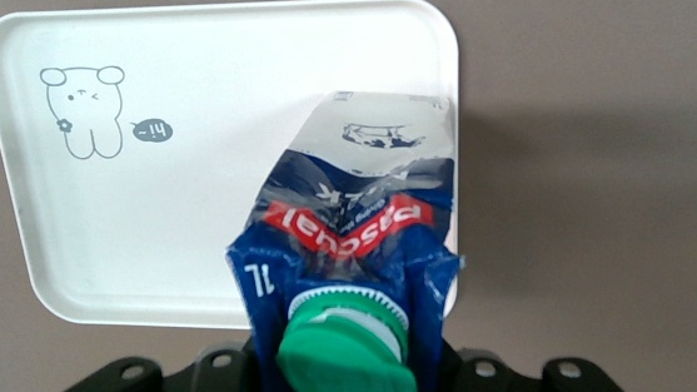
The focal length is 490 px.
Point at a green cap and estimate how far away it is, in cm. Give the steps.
Location: (348, 353)
Edges: (277, 353), (405, 361)
Apparent size = √((405 - 277)² + (361 - 353)²) = 128 px
Actual size ≈ 2.9 cm
Depth = focal length · actual size / apparent size = 490 · 2.9 / 128 = 11.1 cm
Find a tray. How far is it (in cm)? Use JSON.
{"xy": [167, 196], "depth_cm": 33.7}
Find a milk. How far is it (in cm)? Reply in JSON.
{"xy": [356, 222], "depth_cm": 12.9}
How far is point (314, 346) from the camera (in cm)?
10.4
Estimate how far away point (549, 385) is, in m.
0.105
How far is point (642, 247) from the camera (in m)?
0.312
